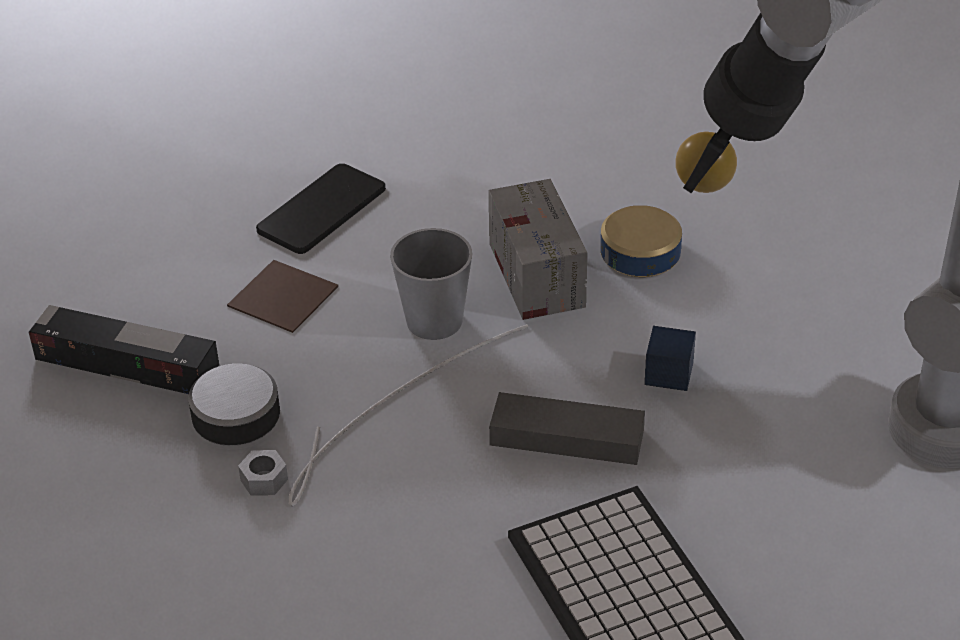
(1) Give the depth of the box near x=537, y=249 relative to the camera.
Options: 39 centimetres | 85 centimetres | 392 centimetres | 182 centimetres
Solution: 182 centimetres
(2) Need depth of the point at x=753, y=123 from the camera.
Options: 164 centimetres | 315 centimetres | 1159 centimetres | 605 centimetres
Solution: 164 centimetres
(3) Looking at this photo, is the tile near x=282, y=296 or the point at x=694, y=620 farther from where the picture was taken?
Options: the tile near x=282, y=296 | the point at x=694, y=620
Solution: the tile near x=282, y=296
(4) Not the pixel distance, the real one: how far is the box near x=537, y=249 from the point at x=100, y=454?
Options: 80 centimetres | 47 centimetres | 28 centimetres
Solution: 47 centimetres
(5) Would you say the block near x=567, y=428 sits under 80 centimetres away from the camera?
Options: No | Yes
Solution: No
(6) What depth does the camera see the point at x=335, y=225 at?
Options: 51 centimetres | 197 centimetres | 385 centimetres | 100 centimetres
Solution: 197 centimetres
(7) If you measured straight from the block near x=567, y=428 to the tile near x=282, y=296 with a ruler, what would you get?
Options: 36 centimetres | 24 centimetres
Solution: 36 centimetres
